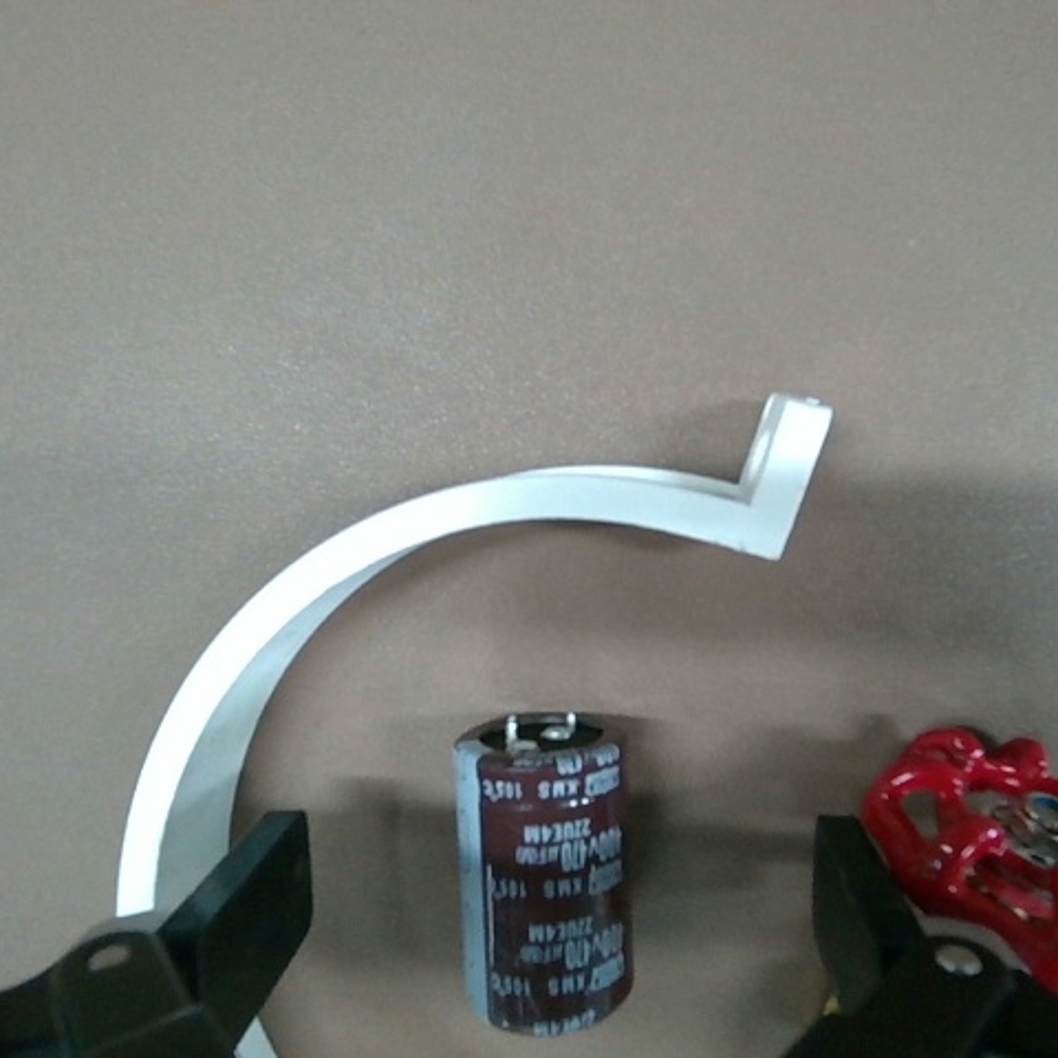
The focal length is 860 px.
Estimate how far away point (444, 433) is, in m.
0.162
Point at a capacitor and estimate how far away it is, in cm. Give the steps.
Location: (543, 794)
Edge pixels: (462, 878), (625, 871)
Apparent size = sqrt((625 - 462)^2 + (878 - 871)^2) = 163 px
Actual size: about 2.7 cm
Depth = focal length * actual size / apparent size = 860 * 2.7 / 163 = 14.2 cm
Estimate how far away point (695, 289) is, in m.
0.157
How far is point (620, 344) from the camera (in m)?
0.159
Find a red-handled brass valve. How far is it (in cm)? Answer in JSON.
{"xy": [1032, 858], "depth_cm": 12.3}
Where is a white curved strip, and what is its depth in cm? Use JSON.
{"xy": [179, 814], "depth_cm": 14.8}
